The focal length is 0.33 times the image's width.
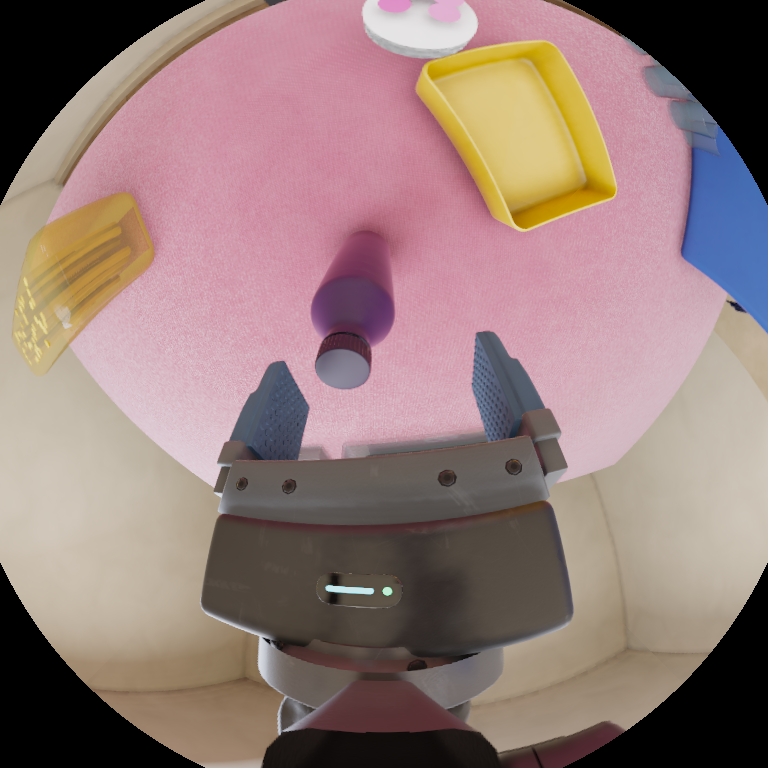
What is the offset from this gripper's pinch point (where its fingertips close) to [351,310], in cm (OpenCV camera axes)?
(-2.1, -4.3, 3.2)

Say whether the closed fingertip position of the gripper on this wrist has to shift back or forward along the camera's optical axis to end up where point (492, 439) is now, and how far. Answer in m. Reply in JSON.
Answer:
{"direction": "back", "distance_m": 0.027}

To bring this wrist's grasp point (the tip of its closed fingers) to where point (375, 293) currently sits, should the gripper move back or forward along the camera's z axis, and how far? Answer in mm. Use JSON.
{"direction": "forward", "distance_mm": 41}

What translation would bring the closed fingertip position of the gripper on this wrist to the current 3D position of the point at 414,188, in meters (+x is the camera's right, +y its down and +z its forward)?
(0.039, -0.238, 0.120)

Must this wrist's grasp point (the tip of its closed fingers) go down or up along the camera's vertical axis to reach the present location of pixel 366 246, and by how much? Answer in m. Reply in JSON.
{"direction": "up", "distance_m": 0.133}

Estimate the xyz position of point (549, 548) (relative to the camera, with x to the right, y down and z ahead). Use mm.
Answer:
(37, 36, 40)

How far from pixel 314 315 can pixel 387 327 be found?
0.183 feet

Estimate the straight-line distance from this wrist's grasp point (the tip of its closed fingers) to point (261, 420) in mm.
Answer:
64

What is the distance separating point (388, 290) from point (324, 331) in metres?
0.058

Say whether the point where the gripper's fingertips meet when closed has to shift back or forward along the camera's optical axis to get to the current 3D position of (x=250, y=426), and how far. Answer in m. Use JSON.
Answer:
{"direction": "back", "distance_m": 0.038}

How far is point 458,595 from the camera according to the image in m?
0.038

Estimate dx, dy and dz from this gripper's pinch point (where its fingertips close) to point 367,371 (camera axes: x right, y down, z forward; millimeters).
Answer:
(-9, -2, 18)

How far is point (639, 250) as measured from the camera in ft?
0.822

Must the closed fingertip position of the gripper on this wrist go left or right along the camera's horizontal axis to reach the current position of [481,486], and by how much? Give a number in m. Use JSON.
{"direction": "right", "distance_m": 0.025}

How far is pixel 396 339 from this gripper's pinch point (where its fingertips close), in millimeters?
302

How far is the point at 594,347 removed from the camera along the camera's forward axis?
42.1 centimetres

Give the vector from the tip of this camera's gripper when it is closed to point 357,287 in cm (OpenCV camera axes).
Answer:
(-1.7, -6.1, 3.6)

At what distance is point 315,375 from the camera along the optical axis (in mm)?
483

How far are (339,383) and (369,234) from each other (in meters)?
0.216

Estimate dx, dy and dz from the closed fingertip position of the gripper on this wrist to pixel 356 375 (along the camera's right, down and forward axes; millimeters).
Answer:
(-15, 0, 21)
